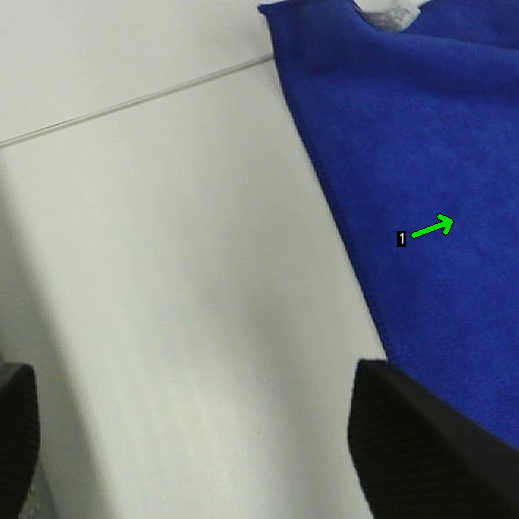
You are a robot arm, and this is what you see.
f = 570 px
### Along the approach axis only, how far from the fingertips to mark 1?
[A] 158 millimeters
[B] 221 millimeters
B

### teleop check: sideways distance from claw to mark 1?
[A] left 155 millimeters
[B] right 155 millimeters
B

